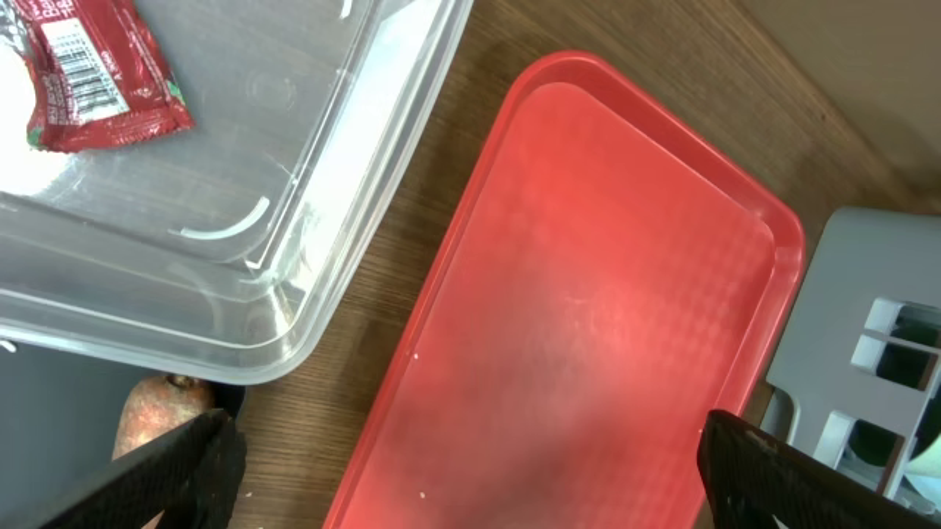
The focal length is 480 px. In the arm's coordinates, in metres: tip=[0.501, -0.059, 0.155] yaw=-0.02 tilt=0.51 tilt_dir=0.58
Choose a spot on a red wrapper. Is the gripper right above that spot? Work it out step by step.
Red wrapper: pixel (96, 74)
Spot straight below the gripper: (331, 279)
Gap right in the picture ≈ -0.086 m
Gap up in the picture ≈ 0.088 m
Picture right, in the arm's axes = (cos(yaw), sin(yaw)) = (cos(-0.02), sin(-0.02)) = (1.000, -0.020)
Picture up, in the arm's axes = (-sin(yaw), cos(yaw)) = (0.020, 1.000)
Move = gap right × picture right + gap up × picture up = -0.086 × (1.000, -0.020) + 0.088 × (0.020, 1.000) = (-0.084, 0.090) m
Target = tip + move = (0.501, -0.059) + (-0.084, 0.090) = (0.417, 0.031) m
Length of the move = √((-0.084)² + 0.090²) = 0.123 m
Lined up (within 0.02 m)? 0.123 ≥ 0.02, so no
